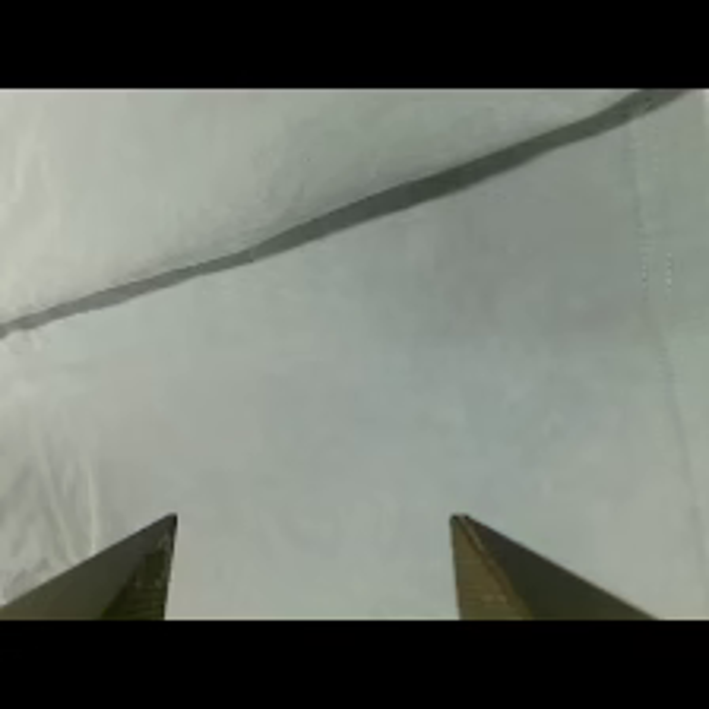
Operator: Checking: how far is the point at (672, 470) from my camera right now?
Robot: 21.6 centimetres
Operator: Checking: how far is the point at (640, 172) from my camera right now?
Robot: 20.1 centimetres
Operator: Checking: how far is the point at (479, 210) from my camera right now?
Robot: 23.1 centimetres
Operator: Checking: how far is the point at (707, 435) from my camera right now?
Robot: 20.7 centimetres
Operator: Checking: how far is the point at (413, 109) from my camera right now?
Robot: 23.5 centimetres
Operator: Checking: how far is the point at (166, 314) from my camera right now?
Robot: 33.7 centimetres
